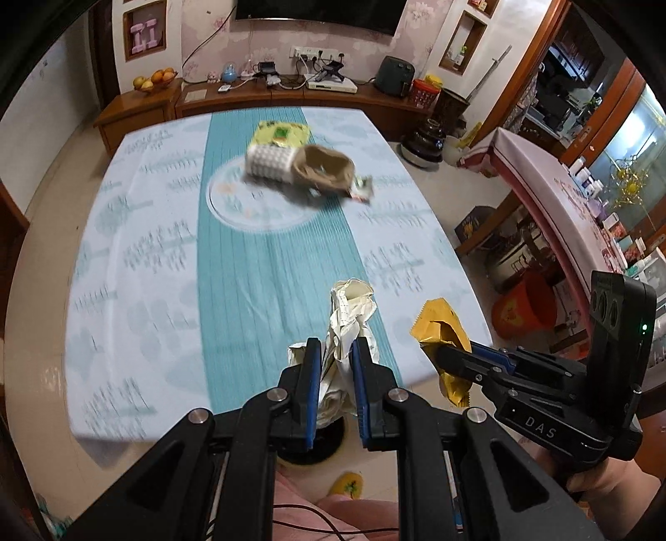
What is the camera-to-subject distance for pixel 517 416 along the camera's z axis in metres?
0.092

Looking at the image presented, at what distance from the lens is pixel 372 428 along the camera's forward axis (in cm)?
6.7

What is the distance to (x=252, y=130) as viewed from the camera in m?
0.466

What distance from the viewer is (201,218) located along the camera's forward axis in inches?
13.51

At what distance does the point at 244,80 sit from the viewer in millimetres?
1206

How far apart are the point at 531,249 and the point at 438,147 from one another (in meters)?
0.981

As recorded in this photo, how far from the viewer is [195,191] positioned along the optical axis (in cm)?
36.5

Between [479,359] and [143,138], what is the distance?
0.718 m

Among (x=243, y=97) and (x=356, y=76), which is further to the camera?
(x=356, y=76)

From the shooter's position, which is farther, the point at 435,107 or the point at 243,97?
the point at 435,107

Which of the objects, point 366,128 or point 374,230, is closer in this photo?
point 374,230

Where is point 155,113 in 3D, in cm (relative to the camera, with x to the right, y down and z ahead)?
(-92.5, -88.5, 88.2)

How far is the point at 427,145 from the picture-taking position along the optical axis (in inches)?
59.98

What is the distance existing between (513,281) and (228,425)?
60.28 inches

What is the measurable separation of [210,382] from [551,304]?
58.95 inches

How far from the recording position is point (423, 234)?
16.44 inches

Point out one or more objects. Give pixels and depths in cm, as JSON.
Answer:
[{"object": "pale blue patterned tablecloth", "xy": [137, 258], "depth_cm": 29.2}, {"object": "small red-and-white wrapper", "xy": [362, 189], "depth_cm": 43.4}, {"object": "flat yellow-green packet", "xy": [283, 133], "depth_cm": 44.4}, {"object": "white dimpled roll", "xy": [269, 162], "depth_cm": 36.6}]

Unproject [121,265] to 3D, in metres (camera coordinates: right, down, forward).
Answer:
(-0.308, -0.024, 0.281)
